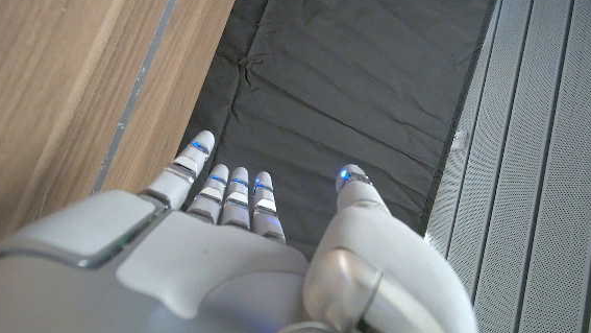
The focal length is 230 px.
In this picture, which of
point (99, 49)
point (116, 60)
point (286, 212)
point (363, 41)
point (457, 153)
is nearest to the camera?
point (99, 49)

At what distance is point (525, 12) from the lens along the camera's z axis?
5.352 feet

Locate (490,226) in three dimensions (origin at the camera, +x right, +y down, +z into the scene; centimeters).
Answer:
(108.4, 30.8, 137.0)

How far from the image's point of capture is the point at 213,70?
60.5 centimetres

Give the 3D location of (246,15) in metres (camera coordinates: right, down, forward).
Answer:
(-0.138, -0.387, 0.637)

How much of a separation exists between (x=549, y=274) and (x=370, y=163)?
40.62 inches

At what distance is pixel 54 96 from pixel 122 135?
0.106 meters

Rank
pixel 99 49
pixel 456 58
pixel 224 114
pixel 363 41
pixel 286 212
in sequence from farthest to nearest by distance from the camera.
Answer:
1. pixel 456 58
2. pixel 363 41
3. pixel 286 212
4. pixel 224 114
5. pixel 99 49

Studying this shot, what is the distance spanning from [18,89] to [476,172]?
192.7 cm

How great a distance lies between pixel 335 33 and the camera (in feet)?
2.447

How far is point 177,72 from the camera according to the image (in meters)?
0.346

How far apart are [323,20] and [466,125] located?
1.503 metres

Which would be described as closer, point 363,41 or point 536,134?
point 363,41

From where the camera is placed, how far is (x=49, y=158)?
16.2 centimetres

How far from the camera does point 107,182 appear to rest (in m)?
0.252

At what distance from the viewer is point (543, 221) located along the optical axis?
1.179 meters

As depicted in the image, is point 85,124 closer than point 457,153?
Yes

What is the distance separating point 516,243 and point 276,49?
145.9cm

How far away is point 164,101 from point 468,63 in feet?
3.452

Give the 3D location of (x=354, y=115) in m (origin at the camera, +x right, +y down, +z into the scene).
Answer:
(0.190, -0.154, 0.769)

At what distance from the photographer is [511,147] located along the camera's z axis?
4.667 feet

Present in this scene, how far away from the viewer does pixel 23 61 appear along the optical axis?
0.123 m
